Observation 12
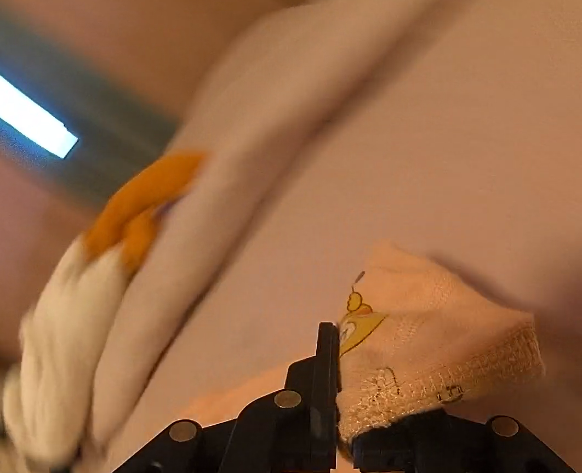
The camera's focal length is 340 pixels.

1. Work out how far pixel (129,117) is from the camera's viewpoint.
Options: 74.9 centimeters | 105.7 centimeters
105.7 centimeters
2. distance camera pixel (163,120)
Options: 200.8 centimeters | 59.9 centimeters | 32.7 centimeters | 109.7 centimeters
109.7 centimeters
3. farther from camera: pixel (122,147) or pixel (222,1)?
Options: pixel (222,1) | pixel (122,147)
pixel (122,147)
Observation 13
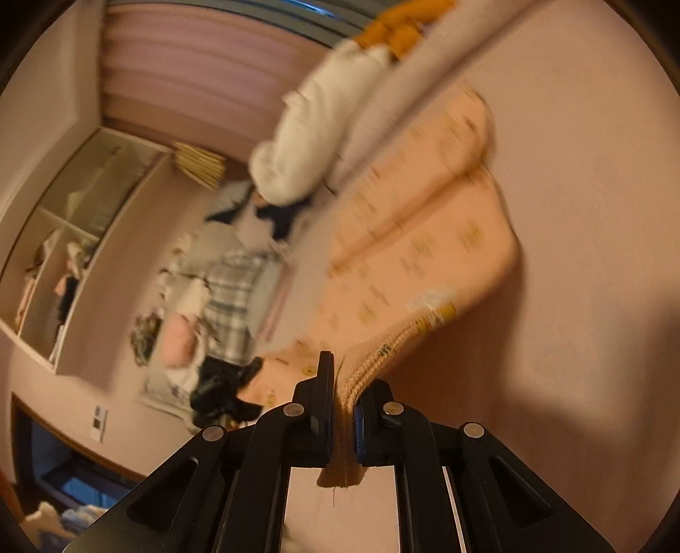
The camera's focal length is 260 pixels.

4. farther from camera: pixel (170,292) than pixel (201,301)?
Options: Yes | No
Yes
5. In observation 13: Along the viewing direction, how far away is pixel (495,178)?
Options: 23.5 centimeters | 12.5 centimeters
23.5 centimeters
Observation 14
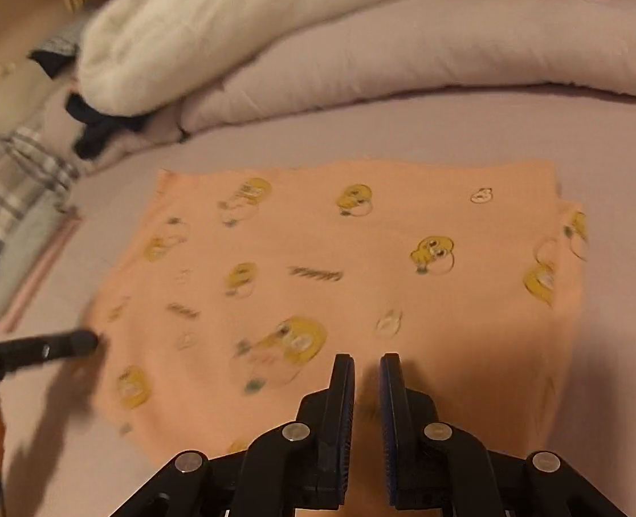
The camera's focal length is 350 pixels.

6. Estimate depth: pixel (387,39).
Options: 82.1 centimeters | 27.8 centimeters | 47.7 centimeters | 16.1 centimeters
27.8 centimeters
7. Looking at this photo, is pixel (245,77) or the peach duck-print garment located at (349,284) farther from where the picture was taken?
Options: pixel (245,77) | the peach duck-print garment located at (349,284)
pixel (245,77)
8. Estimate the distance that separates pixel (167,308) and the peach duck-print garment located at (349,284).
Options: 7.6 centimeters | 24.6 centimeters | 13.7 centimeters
13.7 centimeters
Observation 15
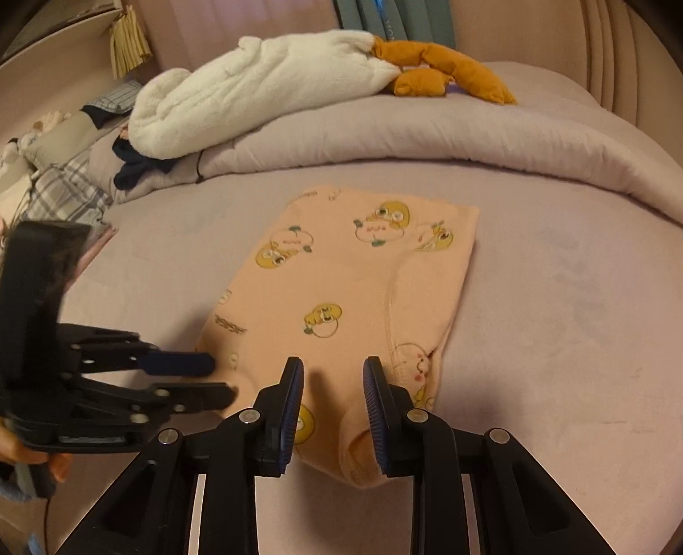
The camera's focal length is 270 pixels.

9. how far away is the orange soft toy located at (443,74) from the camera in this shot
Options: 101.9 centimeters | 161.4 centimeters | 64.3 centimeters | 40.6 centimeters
40.6 centimeters
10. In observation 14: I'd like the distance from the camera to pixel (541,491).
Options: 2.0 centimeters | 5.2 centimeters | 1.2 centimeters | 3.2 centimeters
5.2 centimeters
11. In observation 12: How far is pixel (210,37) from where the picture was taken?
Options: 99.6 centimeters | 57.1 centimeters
99.6 centimeters
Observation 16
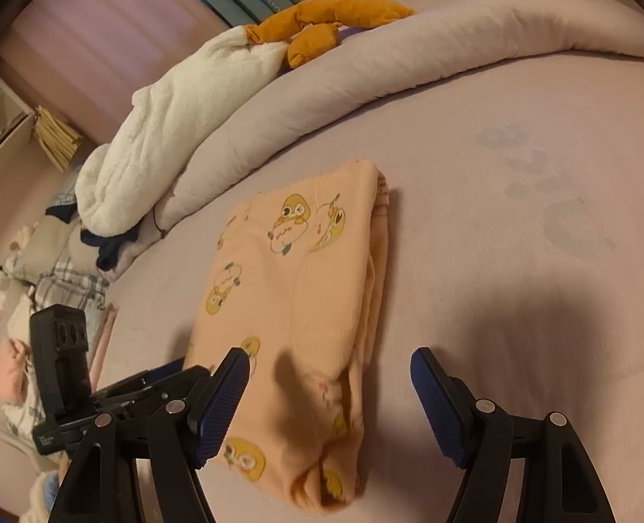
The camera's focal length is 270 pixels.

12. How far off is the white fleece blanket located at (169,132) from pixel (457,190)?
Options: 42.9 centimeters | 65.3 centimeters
42.9 centimeters
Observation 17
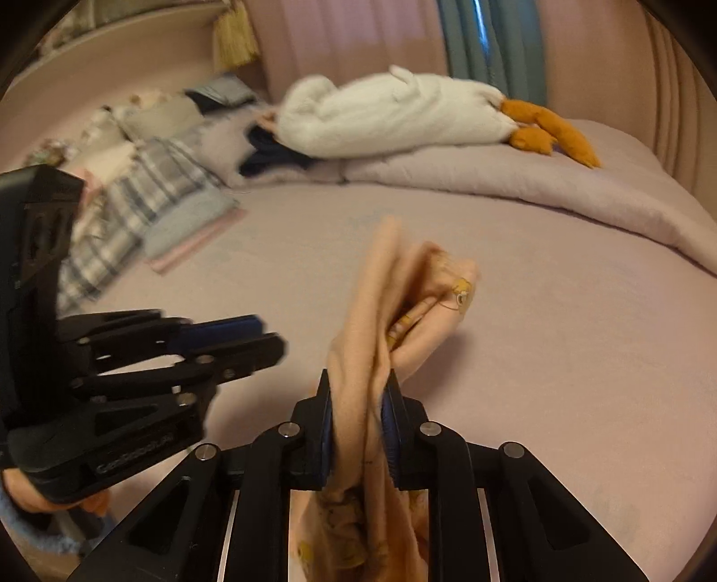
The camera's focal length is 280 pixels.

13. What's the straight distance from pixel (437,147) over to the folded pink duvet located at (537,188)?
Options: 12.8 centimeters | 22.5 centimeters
22.5 centimeters
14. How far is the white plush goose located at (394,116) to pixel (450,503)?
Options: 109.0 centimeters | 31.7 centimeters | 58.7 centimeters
58.7 centimeters
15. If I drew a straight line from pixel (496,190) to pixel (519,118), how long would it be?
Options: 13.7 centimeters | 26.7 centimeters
26.7 centimeters
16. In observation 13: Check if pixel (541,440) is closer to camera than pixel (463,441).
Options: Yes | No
No
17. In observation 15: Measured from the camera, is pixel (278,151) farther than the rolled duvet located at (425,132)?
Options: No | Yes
Yes
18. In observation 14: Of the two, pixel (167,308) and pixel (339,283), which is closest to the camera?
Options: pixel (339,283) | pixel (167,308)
pixel (339,283)
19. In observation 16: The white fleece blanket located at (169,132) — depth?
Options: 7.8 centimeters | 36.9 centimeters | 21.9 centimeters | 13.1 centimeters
36.9 centimeters
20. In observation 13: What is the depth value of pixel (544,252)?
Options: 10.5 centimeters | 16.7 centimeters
16.7 centimeters
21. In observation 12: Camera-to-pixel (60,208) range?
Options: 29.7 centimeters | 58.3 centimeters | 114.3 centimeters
114.3 centimeters
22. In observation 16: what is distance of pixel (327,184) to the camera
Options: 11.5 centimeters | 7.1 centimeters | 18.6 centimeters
18.6 centimeters
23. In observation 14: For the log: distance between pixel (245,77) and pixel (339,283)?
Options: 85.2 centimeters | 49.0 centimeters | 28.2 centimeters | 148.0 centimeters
28.2 centimeters
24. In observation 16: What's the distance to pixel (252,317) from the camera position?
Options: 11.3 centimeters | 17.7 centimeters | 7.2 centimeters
17.7 centimeters
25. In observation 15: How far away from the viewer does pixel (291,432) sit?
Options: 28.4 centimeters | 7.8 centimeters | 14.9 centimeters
7.8 centimeters
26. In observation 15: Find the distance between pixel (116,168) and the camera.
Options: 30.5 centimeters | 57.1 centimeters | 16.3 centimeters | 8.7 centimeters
57.1 centimeters
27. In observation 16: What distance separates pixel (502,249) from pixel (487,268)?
1.5 centimeters
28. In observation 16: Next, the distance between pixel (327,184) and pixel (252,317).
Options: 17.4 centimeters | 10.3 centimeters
10.3 centimeters
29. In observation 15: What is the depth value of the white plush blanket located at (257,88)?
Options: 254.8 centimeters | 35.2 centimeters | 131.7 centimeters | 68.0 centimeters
35.2 centimeters
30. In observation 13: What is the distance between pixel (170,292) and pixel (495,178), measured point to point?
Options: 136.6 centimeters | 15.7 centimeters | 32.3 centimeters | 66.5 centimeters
136.6 centimeters
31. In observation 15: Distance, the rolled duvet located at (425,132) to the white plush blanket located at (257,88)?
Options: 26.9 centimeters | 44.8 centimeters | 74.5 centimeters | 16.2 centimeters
26.9 centimeters
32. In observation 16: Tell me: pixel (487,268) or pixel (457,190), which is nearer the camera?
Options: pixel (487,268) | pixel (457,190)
pixel (487,268)
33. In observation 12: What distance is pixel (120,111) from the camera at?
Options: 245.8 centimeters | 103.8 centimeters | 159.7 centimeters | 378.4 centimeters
103.8 centimeters
